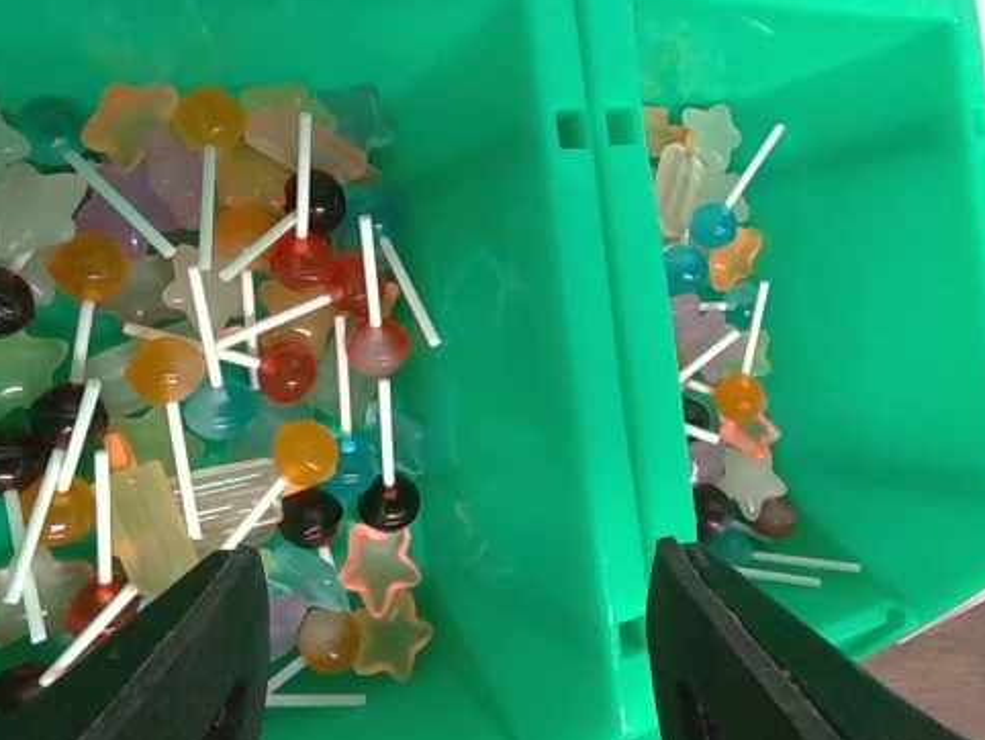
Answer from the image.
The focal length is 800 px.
<question>gripper to the green plastic bin at (900,407): go left or go right? Tell me briefly.</question>
<answer>I'm going with right.</answer>
<question>Give the along-axis distance from the fingertip plane to the green plastic bin at (900,407). Answer in inches. Tell me briefly.</question>
<answer>4.3 inches.</answer>
